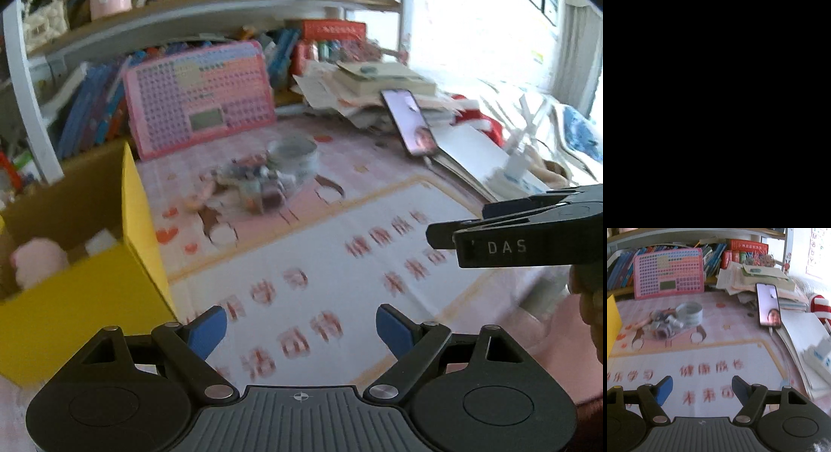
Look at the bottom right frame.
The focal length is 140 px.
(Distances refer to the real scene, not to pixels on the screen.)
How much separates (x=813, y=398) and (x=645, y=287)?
70.5 centimetres

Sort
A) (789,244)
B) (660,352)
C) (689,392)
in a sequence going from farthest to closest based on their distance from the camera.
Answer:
(789,244) > (660,352) > (689,392)

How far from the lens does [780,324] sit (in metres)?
0.401

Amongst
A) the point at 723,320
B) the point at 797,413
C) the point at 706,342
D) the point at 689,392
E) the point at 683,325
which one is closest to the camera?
the point at 797,413

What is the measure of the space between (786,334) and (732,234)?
0.663 m

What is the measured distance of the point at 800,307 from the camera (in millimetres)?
501

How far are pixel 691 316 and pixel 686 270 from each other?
29.9cm

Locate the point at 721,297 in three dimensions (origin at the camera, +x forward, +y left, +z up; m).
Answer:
(0.571, -0.012, 0.176)

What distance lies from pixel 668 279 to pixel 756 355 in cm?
47.5

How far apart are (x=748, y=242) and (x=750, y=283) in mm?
331

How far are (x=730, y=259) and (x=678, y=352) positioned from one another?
555 millimetres

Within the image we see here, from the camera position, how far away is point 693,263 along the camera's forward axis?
0.545 metres

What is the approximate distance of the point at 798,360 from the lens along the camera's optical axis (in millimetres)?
313

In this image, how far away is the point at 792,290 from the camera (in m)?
0.459

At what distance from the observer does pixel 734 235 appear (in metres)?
0.663

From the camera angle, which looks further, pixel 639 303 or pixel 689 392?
pixel 639 303

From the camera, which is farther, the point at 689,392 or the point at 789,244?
the point at 789,244

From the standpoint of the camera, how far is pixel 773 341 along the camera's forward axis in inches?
14.93

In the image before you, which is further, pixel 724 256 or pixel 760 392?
pixel 724 256

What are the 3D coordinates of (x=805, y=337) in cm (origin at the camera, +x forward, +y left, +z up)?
(37.9, -27.0, 1.1)

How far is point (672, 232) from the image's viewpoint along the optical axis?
580 mm

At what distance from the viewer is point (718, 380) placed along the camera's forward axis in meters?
0.275

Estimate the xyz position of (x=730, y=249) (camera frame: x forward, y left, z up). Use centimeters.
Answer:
(60.8, -7.0, 45.3)
